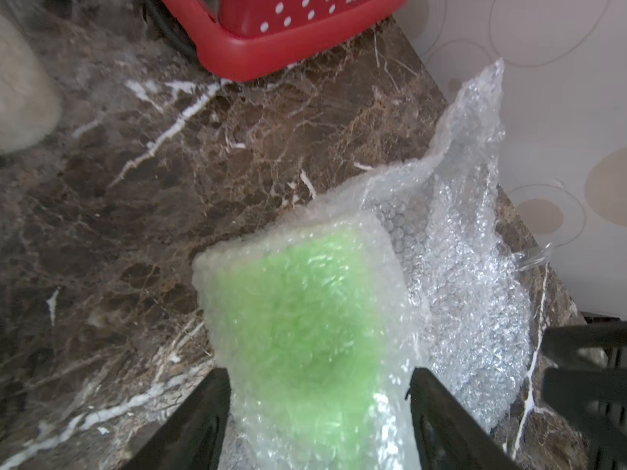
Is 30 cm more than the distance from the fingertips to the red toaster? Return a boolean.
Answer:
True
